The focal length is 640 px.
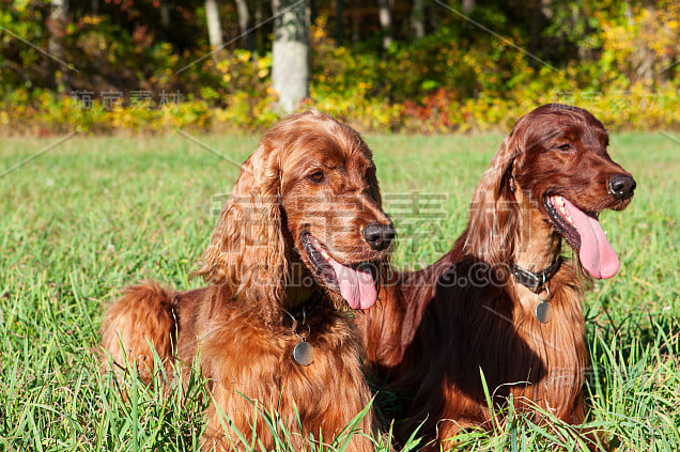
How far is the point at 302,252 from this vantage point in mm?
2314

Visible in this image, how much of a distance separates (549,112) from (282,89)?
10.6 meters

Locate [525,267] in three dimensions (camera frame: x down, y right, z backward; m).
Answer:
(0.18, 0.80, -2.72)

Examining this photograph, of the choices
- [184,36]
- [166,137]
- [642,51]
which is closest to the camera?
[166,137]

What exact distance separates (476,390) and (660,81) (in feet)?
57.1

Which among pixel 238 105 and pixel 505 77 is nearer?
pixel 238 105

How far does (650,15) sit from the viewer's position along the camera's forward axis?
55.6 feet

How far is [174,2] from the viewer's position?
2456 centimetres

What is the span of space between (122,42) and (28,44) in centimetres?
266

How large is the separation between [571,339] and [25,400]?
213 cm

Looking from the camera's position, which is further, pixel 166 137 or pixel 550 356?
pixel 166 137

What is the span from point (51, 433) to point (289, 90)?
11.2 m

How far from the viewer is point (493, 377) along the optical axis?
2.66 meters

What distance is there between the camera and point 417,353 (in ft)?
10.1

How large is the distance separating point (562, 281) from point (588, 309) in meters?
0.74

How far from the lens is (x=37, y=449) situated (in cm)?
200

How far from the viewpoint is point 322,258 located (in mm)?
2242

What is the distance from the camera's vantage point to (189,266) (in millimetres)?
3964

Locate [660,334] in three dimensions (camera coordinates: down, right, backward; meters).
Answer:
(0.49, 1.43, -2.77)

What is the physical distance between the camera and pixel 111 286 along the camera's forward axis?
363cm

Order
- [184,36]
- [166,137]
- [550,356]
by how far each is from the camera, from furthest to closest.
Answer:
[184,36] → [166,137] → [550,356]

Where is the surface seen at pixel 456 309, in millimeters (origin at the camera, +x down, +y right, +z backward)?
(371, 516, -2806)

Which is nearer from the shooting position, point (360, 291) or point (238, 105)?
point (360, 291)
